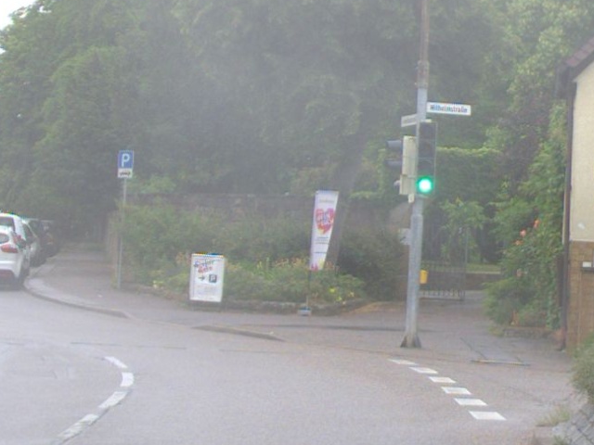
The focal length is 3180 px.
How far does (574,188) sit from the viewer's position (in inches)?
2308

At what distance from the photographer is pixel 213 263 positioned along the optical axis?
218 ft

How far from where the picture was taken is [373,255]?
228 ft

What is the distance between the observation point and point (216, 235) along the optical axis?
229ft

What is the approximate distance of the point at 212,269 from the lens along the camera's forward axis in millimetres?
63615
